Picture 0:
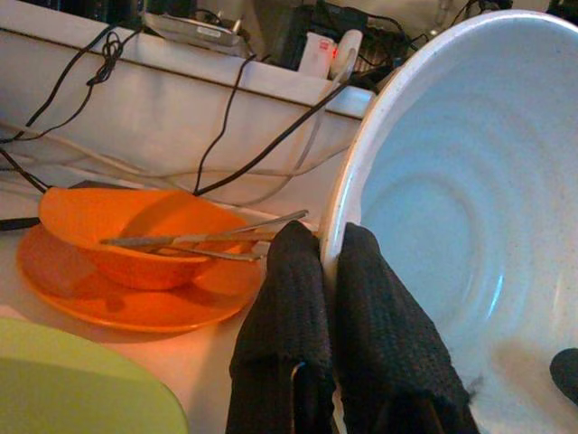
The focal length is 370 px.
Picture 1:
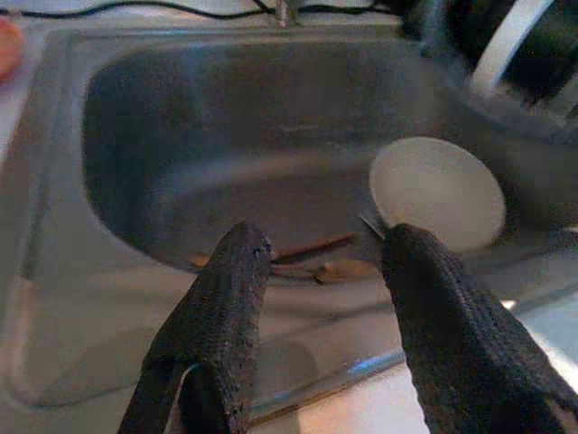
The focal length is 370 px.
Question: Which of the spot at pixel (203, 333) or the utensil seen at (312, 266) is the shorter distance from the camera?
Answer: Should be the spot at pixel (203, 333).

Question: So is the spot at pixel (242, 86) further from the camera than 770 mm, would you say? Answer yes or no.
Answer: no

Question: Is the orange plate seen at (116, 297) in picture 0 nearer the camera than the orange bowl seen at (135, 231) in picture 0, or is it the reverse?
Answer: That's the orange plate.

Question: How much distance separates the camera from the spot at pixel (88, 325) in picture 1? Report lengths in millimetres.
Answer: It's 124 mm away.

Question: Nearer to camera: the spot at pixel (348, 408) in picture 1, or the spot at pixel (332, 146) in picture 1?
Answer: The spot at pixel (348, 408) in picture 1 is nearer the lens.

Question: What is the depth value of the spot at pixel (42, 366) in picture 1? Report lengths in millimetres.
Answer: 111 mm, roughly.

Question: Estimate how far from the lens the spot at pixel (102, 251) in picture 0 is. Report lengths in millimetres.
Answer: 264 mm or so.

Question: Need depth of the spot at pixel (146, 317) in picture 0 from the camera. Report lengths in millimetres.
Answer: Its depth is about 283 mm.

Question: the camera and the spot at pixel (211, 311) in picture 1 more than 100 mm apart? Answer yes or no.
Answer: no

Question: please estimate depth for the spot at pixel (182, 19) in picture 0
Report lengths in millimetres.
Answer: 409 mm.

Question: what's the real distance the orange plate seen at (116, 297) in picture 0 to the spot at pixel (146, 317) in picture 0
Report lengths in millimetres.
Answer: I get 39 mm.

